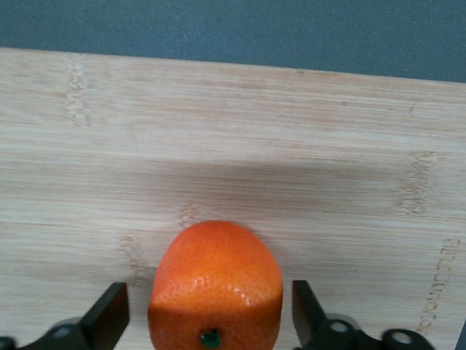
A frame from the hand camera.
Where does the wooden cutting board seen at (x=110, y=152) sit, left or right, with respect to the gripper? Left.
Fingertips to the orange: how far? Distance is 1.8 inches.
Please report the distance between the lens and the wooden cutting board. Somewhere near 6.2 inches.
